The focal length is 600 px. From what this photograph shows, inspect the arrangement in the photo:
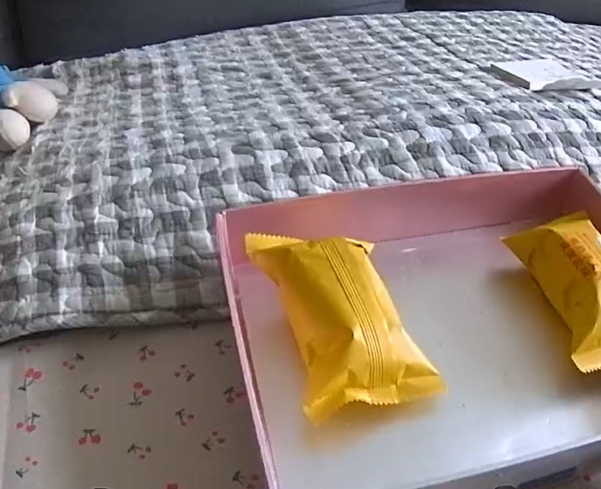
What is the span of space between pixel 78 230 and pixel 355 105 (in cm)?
25.1

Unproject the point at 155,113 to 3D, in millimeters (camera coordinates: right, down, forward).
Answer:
(-137, -128, 561)

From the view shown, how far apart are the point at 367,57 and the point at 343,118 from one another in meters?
0.186

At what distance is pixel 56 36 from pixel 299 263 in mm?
614

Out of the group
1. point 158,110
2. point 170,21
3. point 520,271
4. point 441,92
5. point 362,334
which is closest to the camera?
point 362,334

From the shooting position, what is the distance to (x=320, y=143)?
45.2 cm

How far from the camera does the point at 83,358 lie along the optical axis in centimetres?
36.3

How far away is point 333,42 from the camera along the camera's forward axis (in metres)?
0.705

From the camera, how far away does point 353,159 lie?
1.429ft

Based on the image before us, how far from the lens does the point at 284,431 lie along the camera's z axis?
29.5 centimetres

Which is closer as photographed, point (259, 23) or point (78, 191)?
point (78, 191)

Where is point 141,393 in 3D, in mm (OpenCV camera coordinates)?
(-94, 86, 340)

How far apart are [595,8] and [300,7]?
1.613 feet

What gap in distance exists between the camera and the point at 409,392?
0.297 meters

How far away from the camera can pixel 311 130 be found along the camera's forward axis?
1.539 ft

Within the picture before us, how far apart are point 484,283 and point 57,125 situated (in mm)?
437

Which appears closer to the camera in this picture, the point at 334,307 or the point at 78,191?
the point at 334,307

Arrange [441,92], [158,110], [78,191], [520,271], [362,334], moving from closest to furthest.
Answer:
[362,334]
[520,271]
[78,191]
[441,92]
[158,110]

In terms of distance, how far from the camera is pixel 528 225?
40.4 centimetres

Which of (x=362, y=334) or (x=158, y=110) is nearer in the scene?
(x=362, y=334)

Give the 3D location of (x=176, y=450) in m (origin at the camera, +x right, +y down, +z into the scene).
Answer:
(-0.066, 0.108, 0.303)

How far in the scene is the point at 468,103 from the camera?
488 mm

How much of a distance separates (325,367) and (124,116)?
378mm
